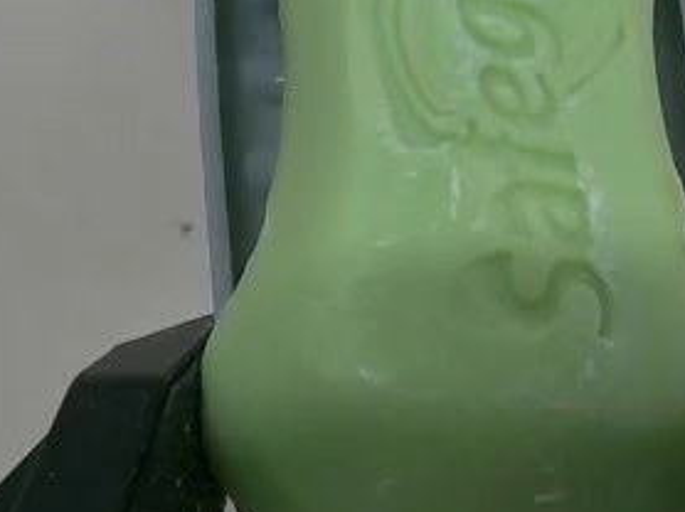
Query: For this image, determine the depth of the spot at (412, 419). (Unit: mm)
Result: Around 74mm.
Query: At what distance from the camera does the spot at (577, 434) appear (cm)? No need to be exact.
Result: Roughly 7cm.
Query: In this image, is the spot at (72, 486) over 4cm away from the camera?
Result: Yes
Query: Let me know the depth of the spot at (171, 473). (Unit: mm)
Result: 76mm from the camera.
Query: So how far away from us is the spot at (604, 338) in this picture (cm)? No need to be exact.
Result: 8cm, roughly.
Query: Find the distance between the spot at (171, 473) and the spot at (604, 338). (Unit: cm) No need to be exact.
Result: Roughly 4cm in a straight line.
